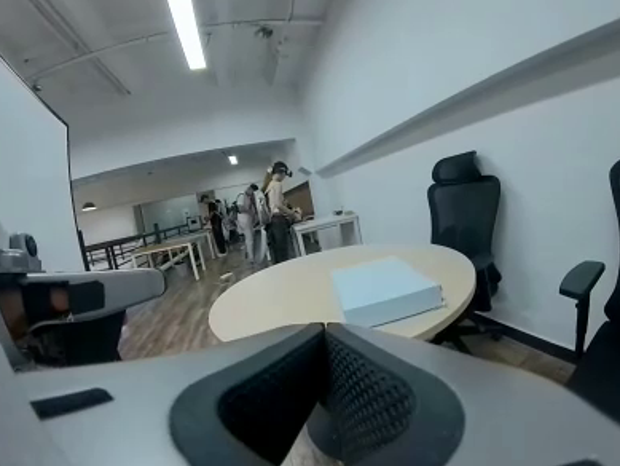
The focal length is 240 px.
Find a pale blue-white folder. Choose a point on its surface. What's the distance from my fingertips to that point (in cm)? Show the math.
Where the fingertips would meet: pixel (314, 322), depth ≈ 10.7 cm
Pale blue-white folder: pixel (384, 289), depth ≈ 58.4 cm
Ahead = object depth - fingertip depth = 58.4 - 10.7 = 47.7 cm
Right of the fingertips ≈ 14.7 cm
Down from the fingertips ≈ 15.3 cm
Total distance = √(ahead² + right² + down²) = √(47.7² + 14.7² + 15.3²) = 52.2 cm
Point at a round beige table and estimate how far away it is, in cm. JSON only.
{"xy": [287, 299], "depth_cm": 78.6}
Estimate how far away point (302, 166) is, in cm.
385.1
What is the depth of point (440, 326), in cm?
48.4
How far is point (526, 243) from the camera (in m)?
1.030
